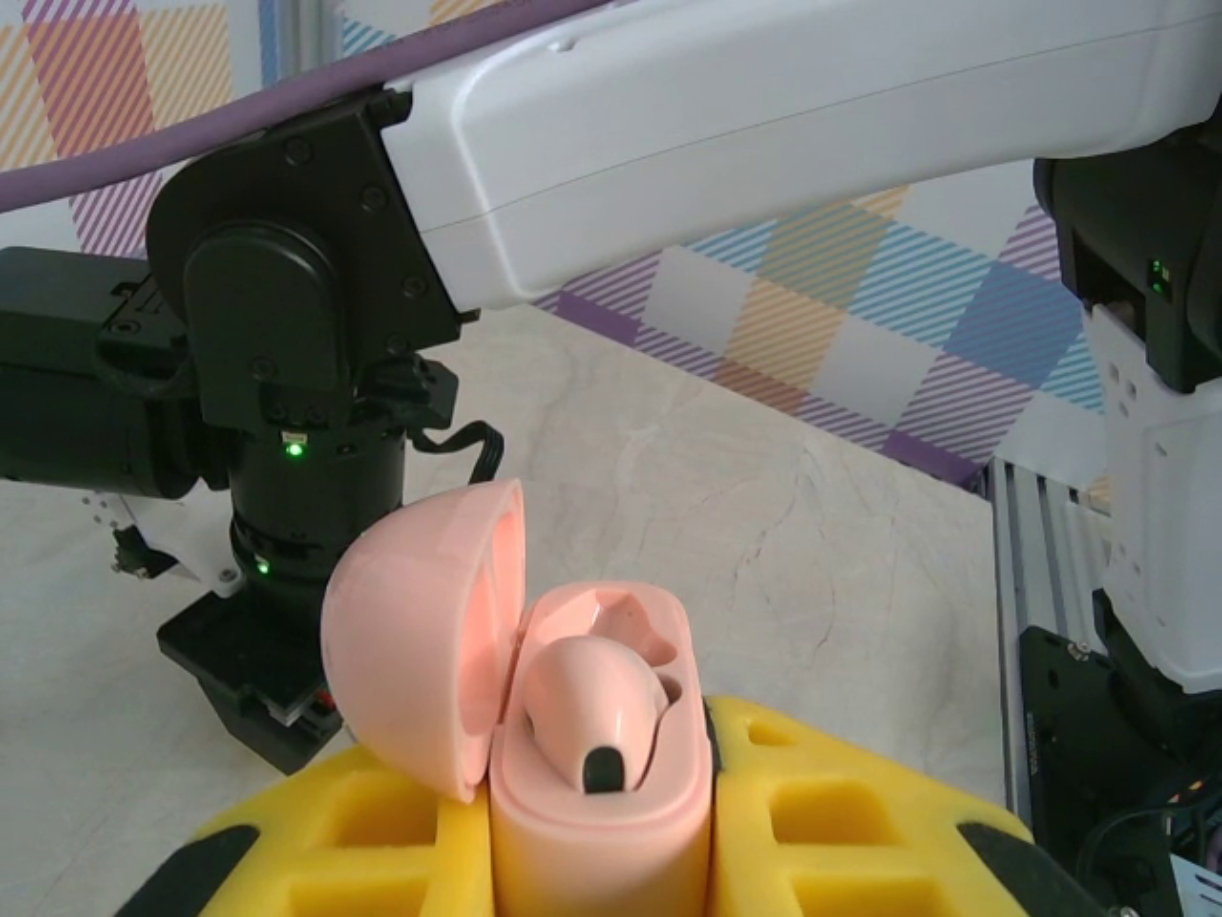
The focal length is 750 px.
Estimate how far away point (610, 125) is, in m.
0.17
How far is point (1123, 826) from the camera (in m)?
0.40
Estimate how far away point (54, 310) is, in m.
0.20
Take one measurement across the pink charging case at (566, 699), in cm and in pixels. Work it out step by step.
Real span ≈ 3.4 cm
Endpoints: (337, 699), (701, 699)
Span in pixels = 701 - 337 = 364 px
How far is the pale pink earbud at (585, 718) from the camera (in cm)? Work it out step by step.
Real span ≈ 1.3 cm
Endpoints: (566, 781), (611, 640)
Span in pixels = sqrt((611 - 566)^2 + (781 - 640)^2) = 148 px
Depth = focal length * real span / span in pixels = 750 * 1.3 / 148 = 6.6 cm
